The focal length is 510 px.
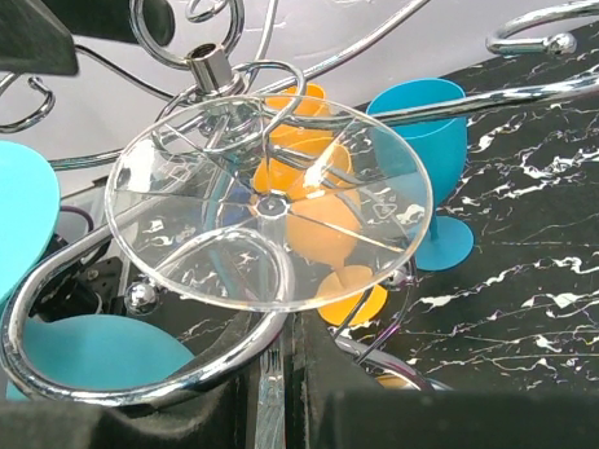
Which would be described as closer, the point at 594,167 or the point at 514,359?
the point at 514,359

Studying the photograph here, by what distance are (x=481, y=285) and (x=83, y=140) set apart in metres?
0.631

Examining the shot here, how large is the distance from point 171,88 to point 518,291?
21.85 inches

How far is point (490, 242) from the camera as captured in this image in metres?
0.506

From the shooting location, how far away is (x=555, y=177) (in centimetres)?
54.1

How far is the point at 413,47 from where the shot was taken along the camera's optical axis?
0.752 meters

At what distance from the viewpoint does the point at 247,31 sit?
715mm

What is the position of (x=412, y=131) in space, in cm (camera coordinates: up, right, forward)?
(8.4, 10.2, 46.8)

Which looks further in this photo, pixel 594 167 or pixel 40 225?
pixel 594 167

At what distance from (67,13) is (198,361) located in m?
0.170

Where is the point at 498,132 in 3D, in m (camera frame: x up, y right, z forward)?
(0.111, 0.242, 0.622)

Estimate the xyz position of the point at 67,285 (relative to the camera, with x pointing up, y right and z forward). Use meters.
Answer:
(-0.068, -0.259, 0.565)

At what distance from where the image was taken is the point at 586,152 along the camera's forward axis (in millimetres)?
553

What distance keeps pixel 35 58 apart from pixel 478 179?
50.8 centimetres

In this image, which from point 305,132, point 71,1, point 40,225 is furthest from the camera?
point 71,1

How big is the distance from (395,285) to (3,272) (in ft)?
1.389

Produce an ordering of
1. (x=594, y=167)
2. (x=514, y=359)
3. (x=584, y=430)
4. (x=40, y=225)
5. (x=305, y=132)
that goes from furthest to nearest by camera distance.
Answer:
(x=594, y=167)
(x=514, y=359)
(x=305, y=132)
(x=40, y=225)
(x=584, y=430)

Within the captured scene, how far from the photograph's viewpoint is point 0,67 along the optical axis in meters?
0.158

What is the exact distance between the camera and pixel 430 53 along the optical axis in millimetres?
760

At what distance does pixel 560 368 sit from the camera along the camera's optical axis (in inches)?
15.56

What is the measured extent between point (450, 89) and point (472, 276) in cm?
17.5

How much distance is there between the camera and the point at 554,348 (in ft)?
1.338
